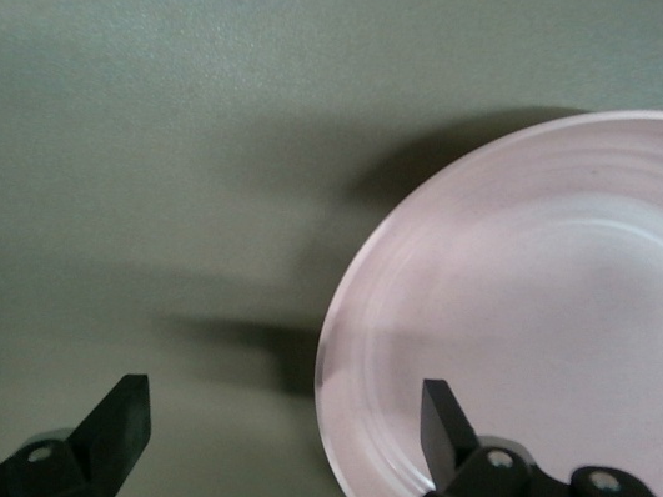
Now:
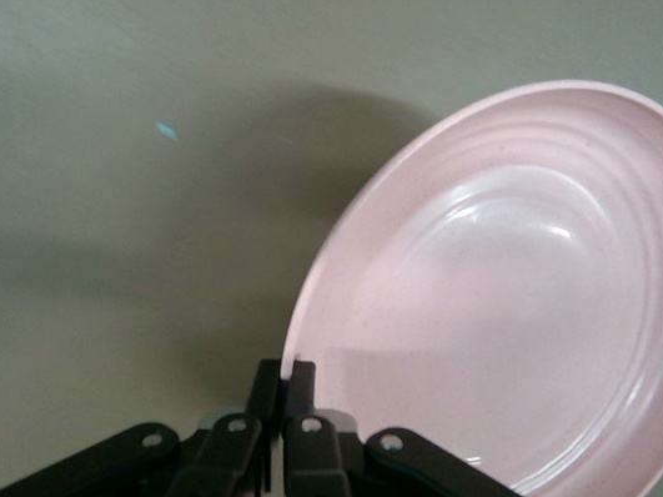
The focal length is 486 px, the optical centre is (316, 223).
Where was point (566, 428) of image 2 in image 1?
out of view
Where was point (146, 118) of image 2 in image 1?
out of view
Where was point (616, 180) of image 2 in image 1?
out of view
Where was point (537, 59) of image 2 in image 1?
out of view
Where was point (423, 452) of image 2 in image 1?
on the gripper
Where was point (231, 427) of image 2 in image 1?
on the gripper
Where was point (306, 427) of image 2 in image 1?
on the gripper
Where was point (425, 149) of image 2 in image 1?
moved
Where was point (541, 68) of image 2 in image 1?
out of view
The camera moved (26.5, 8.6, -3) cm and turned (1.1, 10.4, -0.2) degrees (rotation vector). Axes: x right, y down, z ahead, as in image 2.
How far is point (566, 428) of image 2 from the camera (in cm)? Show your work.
In image 1: out of view, so can't triangulate
Depth ≈ 21.3 cm
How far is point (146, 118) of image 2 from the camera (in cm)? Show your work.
In image 1: out of view, so can't triangulate
Depth ≈ 25.0 cm
